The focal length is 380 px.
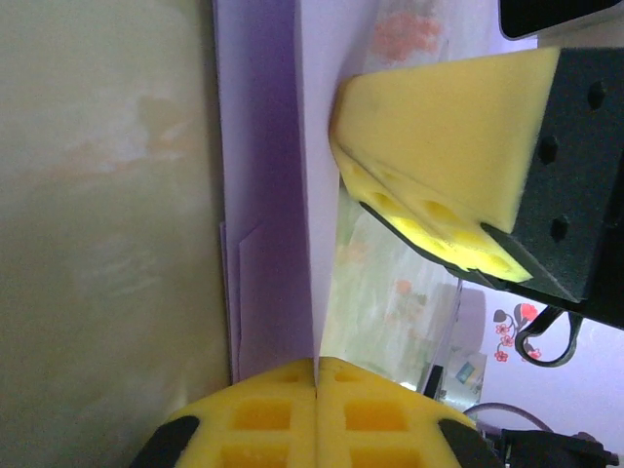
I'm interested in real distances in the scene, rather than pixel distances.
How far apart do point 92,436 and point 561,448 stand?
0.38 meters

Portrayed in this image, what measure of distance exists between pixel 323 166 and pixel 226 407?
5.1cm

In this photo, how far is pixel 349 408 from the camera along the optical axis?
69mm

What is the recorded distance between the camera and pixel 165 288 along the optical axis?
6.2 centimetres

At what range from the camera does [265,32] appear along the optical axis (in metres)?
0.07

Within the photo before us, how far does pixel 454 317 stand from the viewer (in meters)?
0.61

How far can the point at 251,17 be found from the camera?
2.54 inches

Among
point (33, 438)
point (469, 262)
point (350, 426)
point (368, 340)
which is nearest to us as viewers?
point (33, 438)

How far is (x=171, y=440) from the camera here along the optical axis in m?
0.06

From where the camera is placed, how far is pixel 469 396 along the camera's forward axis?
521 mm

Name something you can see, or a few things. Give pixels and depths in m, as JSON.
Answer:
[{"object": "sheet", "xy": [264, 195], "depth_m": 0.075}]

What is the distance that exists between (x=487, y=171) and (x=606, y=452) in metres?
0.36

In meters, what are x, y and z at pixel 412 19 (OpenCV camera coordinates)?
(0.043, -0.092, 0.163)

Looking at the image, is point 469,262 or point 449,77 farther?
point 469,262

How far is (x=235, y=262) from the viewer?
0.244ft

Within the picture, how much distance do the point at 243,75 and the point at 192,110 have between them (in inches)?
0.45

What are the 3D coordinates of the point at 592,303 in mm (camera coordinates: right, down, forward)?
(75, 19, 101)

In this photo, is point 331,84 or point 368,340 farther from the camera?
point 368,340
